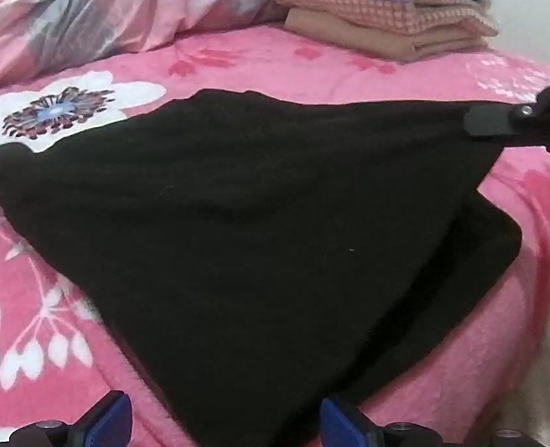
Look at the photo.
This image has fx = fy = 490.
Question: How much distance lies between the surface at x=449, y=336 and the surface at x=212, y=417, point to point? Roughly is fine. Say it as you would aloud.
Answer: Twelve centimetres.

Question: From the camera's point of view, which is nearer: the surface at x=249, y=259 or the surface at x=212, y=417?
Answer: The surface at x=212, y=417.

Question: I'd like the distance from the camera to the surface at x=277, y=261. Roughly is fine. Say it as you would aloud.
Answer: Twenty-three centimetres.

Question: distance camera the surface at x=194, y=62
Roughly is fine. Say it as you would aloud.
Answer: Fifty-nine centimetres.

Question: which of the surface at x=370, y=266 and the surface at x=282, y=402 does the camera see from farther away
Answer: The surface at x=370, y=266.

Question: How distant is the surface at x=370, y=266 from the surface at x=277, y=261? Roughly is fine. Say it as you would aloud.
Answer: Five centimetres.

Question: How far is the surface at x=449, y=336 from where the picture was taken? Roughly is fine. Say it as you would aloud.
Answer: Twenty-two centimetres.

